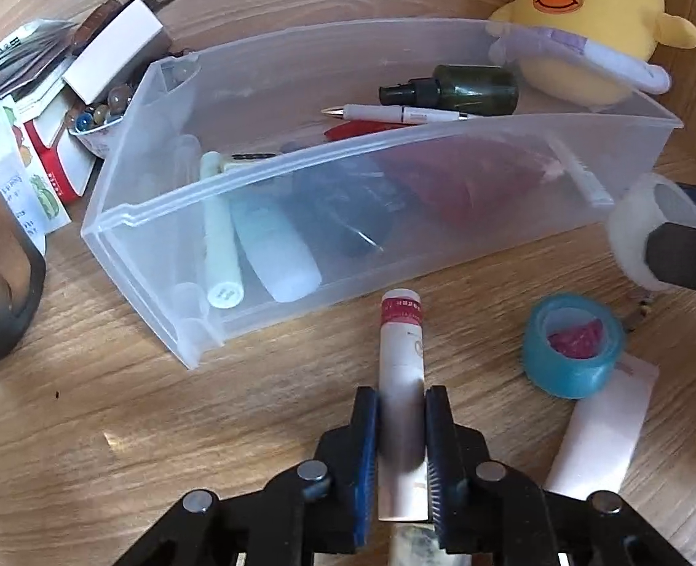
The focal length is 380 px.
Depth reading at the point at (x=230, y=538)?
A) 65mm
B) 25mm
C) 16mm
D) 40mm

A

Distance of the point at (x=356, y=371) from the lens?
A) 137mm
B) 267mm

A

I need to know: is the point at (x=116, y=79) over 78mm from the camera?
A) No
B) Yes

B

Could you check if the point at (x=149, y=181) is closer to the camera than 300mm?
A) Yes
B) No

A

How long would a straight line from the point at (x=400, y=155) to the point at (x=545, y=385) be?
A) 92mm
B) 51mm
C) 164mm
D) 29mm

A

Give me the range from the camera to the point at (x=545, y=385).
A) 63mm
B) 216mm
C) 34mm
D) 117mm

D

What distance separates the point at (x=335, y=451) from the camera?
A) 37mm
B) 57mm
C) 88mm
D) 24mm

C

